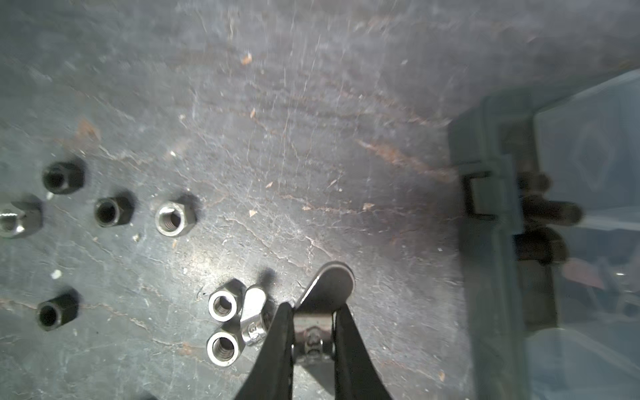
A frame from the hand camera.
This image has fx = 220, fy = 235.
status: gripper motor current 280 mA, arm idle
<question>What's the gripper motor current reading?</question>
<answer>The gripper motor current is 280 mA.</answer>
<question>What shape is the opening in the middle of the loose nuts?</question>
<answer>It's round.</answer>
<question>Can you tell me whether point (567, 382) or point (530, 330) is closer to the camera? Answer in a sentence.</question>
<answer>It looks like point (567, 382) is nearer.</answer>
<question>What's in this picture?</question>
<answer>A wrist-camera view of a gripper among loose metal nuts on a worn grey surface, next to a clear-lidded parts box.</answer>
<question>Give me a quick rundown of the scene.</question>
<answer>The gripper is over a scuffed grey surface, with a shiny metal piece at its dark fingertips. Several nuts, some dark and some silver, are scattered to the left. On the right is a grey-green box with a clear lid and dark bolt-like parts inside.</answer>
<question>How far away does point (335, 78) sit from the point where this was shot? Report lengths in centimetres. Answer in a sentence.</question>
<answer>The camera is 17.2 cm from point (335, 78).</answer>
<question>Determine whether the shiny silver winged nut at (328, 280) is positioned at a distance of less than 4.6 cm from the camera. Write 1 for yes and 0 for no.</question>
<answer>0</answer>
